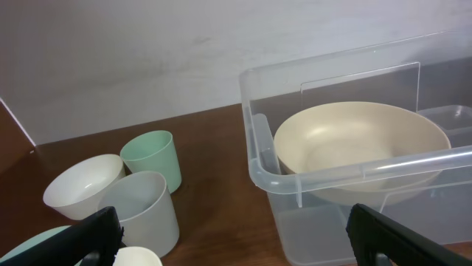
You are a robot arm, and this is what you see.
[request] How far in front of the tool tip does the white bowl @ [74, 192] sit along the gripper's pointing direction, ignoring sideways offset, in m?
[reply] Estimated 0.241 m.
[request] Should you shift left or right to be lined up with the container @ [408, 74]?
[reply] Looks like right.
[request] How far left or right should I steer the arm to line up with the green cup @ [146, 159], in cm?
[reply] Roughly 11.9 cm left.
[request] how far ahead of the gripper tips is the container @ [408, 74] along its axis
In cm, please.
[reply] 32.2 cm along the approach axis.
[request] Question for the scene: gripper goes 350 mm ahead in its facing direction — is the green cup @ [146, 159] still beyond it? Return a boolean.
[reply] False
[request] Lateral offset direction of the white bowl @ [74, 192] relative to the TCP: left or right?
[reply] For the white bowl @ [74, 192], it's left.
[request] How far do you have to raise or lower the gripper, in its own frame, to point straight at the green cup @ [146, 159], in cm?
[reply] In the end effector's frame, the vertical correction needed to align with the green cup @ [146, 159] is 9.8 cm down.
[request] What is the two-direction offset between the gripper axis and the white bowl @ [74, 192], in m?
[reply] It's 0.271 m left and 0.191 m down in the gripper's frame.
